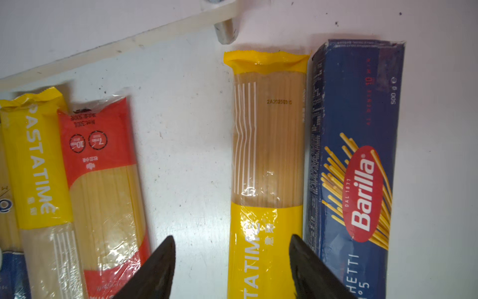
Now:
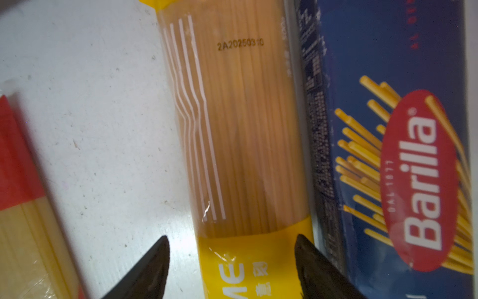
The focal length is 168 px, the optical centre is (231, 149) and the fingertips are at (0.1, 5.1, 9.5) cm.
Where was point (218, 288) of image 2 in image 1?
[242, 236]
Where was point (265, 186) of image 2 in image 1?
[279, 183]
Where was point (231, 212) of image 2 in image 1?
[257, 193]
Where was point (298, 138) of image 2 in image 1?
[302, 158]
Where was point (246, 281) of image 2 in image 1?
[259, 234]
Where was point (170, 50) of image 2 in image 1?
[240, 96]
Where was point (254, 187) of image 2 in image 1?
[273, 181]
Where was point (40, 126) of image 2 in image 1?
[140, 119]
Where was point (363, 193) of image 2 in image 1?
[333, 194]
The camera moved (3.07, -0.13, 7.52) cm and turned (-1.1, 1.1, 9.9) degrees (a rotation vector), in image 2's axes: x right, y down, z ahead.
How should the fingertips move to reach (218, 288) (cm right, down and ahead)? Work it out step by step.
Same point in image 1: (242, 236)
Lens distortion: small
Without the rotation = (242, 236) rotated by (1.1, -1.1, -9.9) degrees = (253, 229)
Disparity in y = 229 - 288 = -59 px
Pixels from centre = 229 - 149 = 80 px
Depth = (focal length * move down - pixels from centre * move ahead) / disparity = (168 * (-0.13) - 80 * 7.52) / (-59) = (-21.84 - 601.6) / (-59) = -623.44 / (-59) = 10.6 cm
Right of the camera ~ -0.8 cm
Down from the camera ~ 8.2 cm
Offset = (right, down, depth) - fingertips = (-0.8, 8.2, 10.6) - (0.1, 5.1, 9.5) = (-0.9, 3.1, 1.1) cm
Is that point where the fingertips would close? no
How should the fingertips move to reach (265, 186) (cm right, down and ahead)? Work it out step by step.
Same point in image 1: (279, 183)
Lens distortion: small
Without the rotation = (279, 183) rotated by (1.1, -1.1, -9.9) degrees = (280, 171)
Disparity in x = 280 - 265 = 15 px
Pixels from centre = 280 - 231 = 49 px
Depth = (focal length * move right - pixels from centre * move ahead) / disparity = (168 * 3.07 - 49 * 7.52) / 15 = (515.76 - 368.48) / 15 = 147.28 / 15 = 9.8 cm
Right of the camera ~ 2.0 cm
Down from the camera ~ 2.0 cm
Offset = (right, down, depth) - fingertips = (2.0, 2.0, 9.8) - (0.1, 5.1, 9.5) = (1.9, -3.1, 0.3) cm
Is that point where the fingertips would close? no
